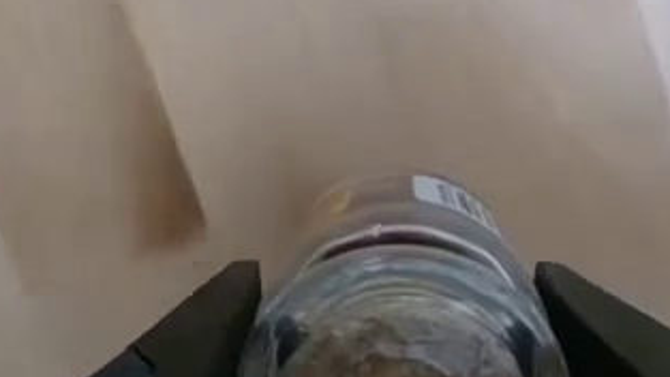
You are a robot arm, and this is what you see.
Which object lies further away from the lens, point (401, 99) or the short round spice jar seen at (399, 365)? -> point (401, 99)
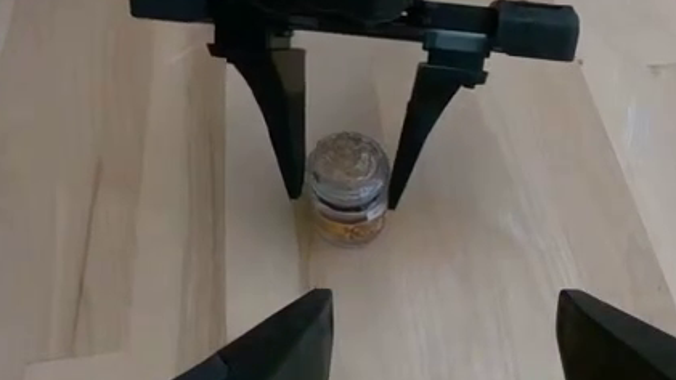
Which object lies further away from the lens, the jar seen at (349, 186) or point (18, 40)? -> point (18, 40)
